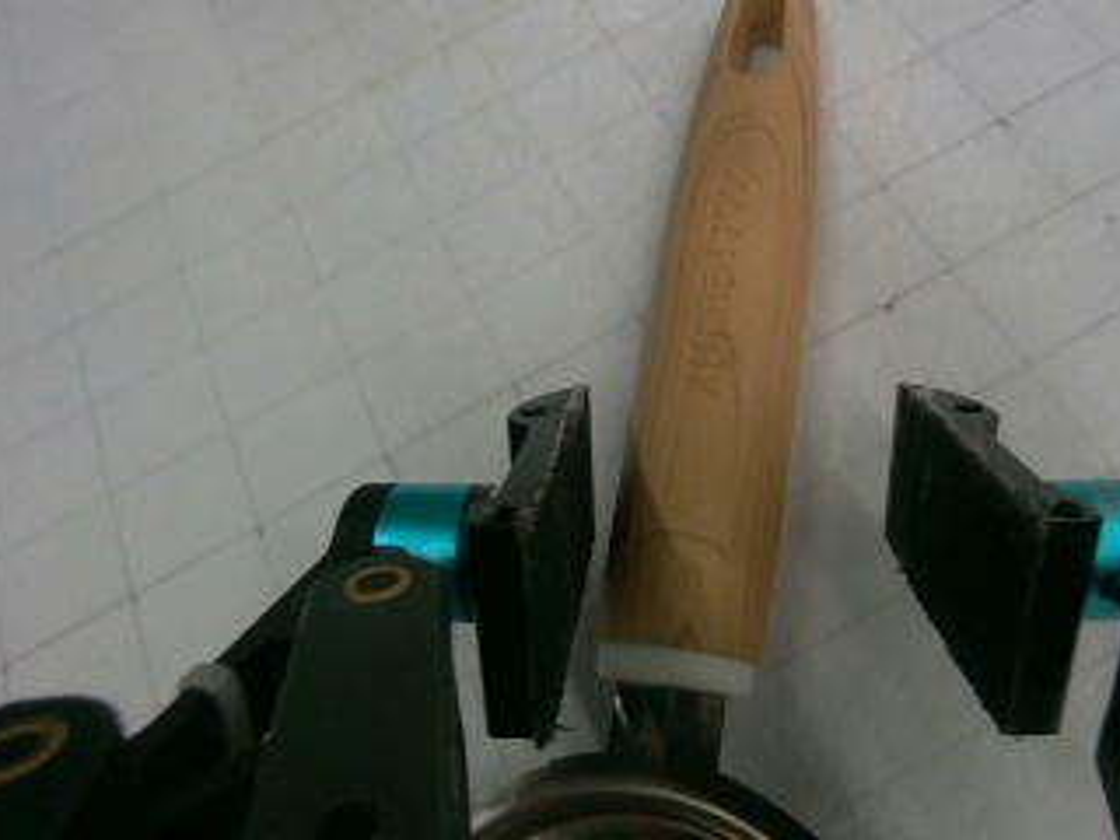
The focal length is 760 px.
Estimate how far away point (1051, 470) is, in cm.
10.8
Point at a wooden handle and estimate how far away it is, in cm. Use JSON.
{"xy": [694, 551], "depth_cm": 9.4}
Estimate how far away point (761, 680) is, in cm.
10.5
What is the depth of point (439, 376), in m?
0.130
